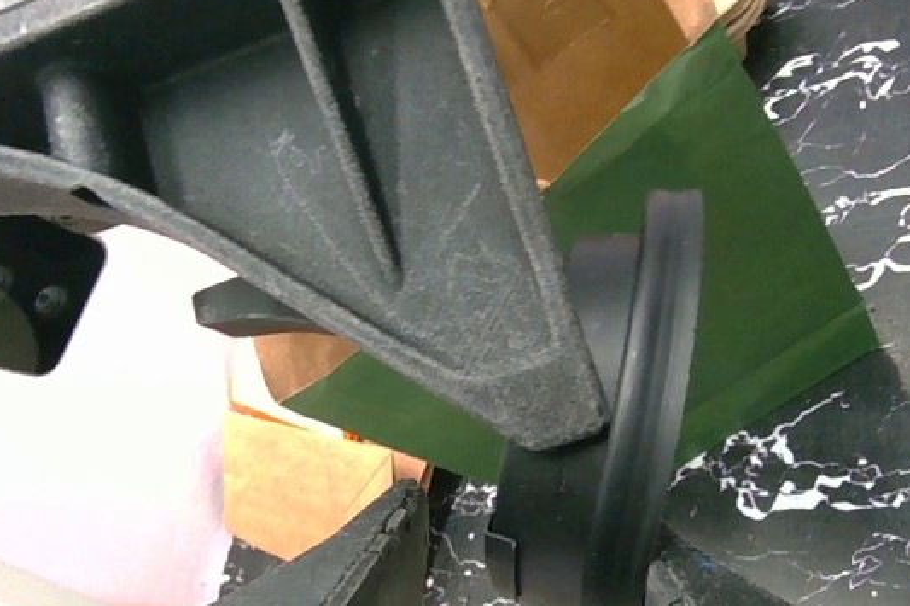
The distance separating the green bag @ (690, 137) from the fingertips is 15.8 cm.
